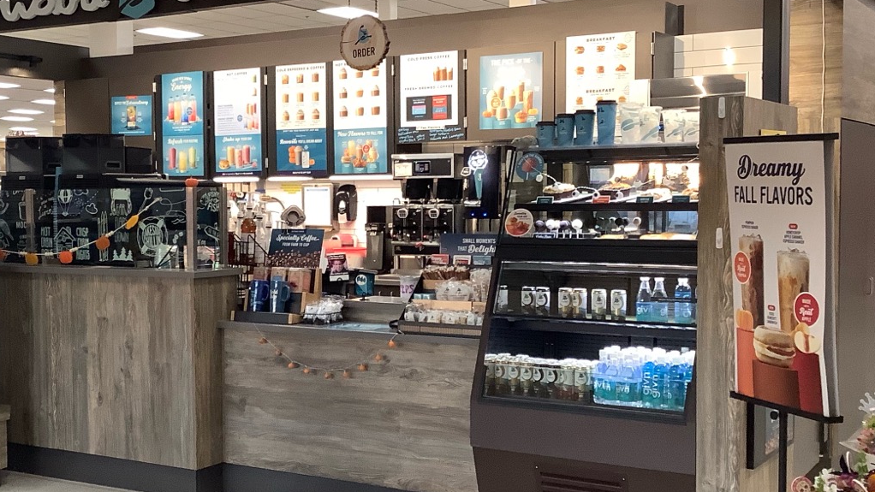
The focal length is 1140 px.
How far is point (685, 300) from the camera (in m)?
4.609
